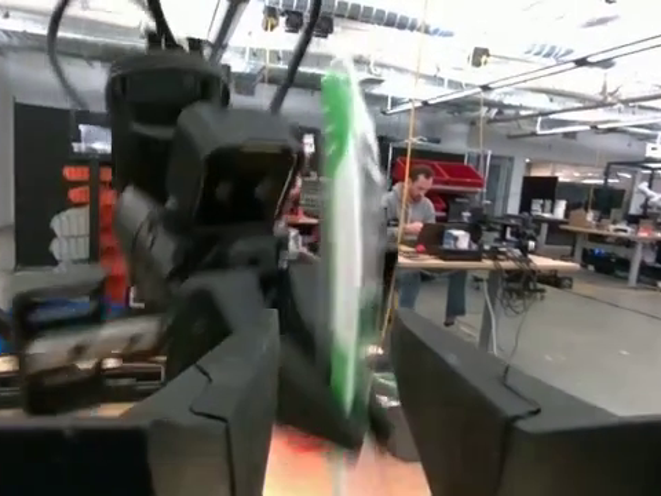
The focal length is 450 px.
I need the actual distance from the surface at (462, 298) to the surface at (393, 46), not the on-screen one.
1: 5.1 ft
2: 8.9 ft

2

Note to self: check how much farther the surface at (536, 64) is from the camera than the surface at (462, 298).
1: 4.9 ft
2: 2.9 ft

1

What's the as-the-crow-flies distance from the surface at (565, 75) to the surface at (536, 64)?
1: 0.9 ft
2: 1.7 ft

2

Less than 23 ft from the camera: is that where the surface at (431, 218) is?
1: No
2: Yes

2

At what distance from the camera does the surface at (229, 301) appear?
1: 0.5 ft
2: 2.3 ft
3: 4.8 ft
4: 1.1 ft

1

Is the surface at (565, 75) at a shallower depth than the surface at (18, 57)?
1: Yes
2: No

2

